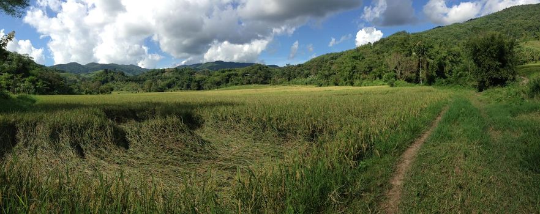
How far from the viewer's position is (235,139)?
27.6 feet

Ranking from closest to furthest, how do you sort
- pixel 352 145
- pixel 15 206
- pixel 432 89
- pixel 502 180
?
pixel 15 206
pixel 502 180
pixel 352 145
pixel 432 89

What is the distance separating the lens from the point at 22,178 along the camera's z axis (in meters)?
3.36

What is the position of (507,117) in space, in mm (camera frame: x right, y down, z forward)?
(8525, 384, 8898)

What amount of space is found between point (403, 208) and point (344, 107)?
1044cm

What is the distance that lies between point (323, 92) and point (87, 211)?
39671mm

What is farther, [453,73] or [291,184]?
[453,73]

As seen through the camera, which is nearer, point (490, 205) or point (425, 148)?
point (490, 205)

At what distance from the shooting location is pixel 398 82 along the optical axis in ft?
178

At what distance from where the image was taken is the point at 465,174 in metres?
4.28

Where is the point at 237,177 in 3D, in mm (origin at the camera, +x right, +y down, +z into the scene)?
(-439, 957, 3389)

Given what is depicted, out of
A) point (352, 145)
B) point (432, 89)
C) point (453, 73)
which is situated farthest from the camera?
point (453, 73)

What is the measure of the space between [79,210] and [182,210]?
1.08 metres

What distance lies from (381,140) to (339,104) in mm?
9115

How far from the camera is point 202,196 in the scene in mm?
3012

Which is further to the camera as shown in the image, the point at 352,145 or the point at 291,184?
the point at 352,145

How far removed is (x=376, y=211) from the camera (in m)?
3.39

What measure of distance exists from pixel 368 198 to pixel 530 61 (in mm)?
89518

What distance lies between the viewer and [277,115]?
33.8 feet

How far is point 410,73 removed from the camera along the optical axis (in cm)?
5753

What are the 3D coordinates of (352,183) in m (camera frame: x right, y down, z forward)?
(1.35, 1.25, 4.05)

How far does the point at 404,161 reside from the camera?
17.7 ft

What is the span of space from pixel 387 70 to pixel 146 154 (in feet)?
227
